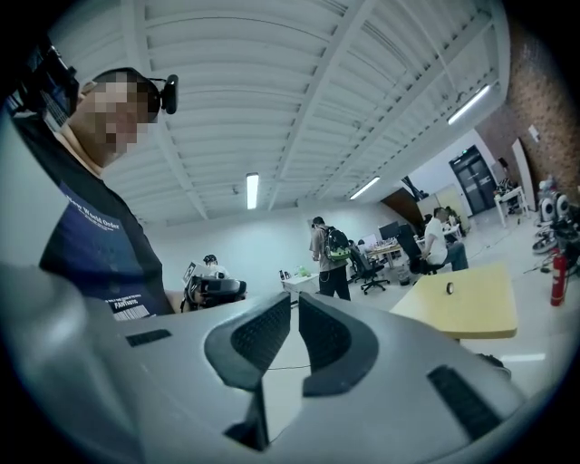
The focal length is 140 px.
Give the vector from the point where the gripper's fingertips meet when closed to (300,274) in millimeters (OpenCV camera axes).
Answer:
(211, 954, 2804)

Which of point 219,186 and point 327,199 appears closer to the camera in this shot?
point 219,186

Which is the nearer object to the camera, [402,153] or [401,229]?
[401,229]

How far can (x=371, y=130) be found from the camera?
78.73 inches

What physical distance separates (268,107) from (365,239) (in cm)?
406.8

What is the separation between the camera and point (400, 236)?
75.11 inches

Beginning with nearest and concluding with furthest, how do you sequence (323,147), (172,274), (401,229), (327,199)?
(401,229)
(323,147)
(172,274)
(327,199)

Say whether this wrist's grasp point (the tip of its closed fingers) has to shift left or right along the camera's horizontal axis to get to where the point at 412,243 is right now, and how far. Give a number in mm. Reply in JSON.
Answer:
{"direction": "right", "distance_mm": 2012}

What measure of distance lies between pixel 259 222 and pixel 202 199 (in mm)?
1566

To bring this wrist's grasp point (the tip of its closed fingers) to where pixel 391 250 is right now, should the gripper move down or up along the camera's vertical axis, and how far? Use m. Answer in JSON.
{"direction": "down", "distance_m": 0.424}

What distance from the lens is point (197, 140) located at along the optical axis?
1.452 metres

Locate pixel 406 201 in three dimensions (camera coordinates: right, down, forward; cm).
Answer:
(510.3, -118.7, 493.9)

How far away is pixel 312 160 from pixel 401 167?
299.3cm

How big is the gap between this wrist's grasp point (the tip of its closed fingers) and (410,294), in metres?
0.984

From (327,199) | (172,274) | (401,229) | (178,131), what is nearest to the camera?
(178,131)

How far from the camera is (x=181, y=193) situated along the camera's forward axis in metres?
2.282

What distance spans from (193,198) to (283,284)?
2.828 metres

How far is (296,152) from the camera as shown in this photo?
7.470ft

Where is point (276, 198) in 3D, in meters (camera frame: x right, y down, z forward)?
(-0.403, -0.835, 3.793)

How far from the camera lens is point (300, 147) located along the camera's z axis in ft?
7.074

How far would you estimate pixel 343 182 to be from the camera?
12.393 ft

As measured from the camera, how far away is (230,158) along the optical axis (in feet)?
6.433

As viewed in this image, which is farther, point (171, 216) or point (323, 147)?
point (171, 216)

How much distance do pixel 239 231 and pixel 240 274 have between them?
1.103m

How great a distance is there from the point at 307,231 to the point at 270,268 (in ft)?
4.886

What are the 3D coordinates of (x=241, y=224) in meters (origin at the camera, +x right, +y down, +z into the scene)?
(-1.340, -0.112, 3.562)

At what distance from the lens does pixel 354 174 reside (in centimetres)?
347.4
